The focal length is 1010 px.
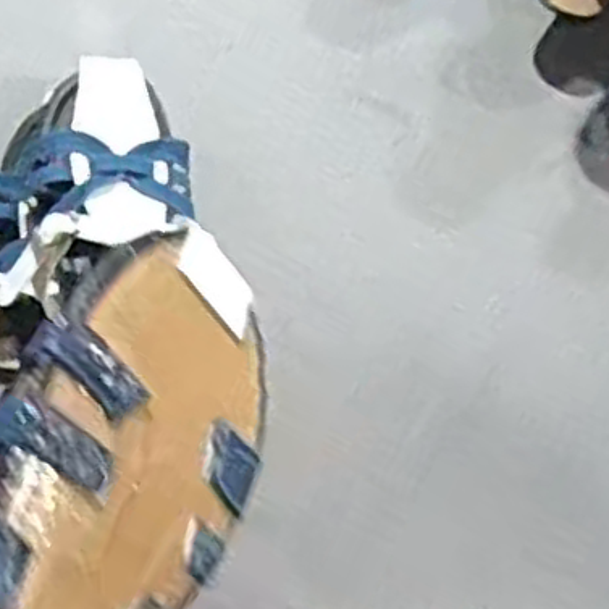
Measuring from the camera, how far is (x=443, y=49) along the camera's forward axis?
778 millimetres

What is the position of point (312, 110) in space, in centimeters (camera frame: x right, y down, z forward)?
(0.6, -14.4, 74.5)

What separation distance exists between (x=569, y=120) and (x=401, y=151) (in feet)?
0.44

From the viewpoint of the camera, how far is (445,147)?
2.451 feet

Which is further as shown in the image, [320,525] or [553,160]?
[553,160]

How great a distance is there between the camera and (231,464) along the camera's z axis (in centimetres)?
33.7

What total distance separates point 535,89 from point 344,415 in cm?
29.9

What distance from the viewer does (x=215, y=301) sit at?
0.35 m

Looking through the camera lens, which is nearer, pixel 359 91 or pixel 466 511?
pixel 466 511

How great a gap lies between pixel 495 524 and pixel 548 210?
0.23m

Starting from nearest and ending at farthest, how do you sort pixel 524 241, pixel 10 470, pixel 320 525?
pixel 10 470 < pixel 320 525 < pixel 524 241

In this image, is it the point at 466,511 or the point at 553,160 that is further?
the point at 553,160

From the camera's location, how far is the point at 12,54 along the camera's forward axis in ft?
2.27

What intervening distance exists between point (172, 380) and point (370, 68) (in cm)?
49.5

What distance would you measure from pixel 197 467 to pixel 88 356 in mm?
54

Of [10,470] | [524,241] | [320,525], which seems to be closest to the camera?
[10,470]

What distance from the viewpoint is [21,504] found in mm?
271

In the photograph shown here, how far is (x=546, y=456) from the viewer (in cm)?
67.7

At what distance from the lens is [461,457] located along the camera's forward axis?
664 millimetres

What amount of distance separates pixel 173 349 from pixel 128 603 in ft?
0.26

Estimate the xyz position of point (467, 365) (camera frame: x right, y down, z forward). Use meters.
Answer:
(0.109, 0.041, 0.689)

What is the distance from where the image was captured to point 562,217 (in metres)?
0.73

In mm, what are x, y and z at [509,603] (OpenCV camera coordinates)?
(126, 184, 645)
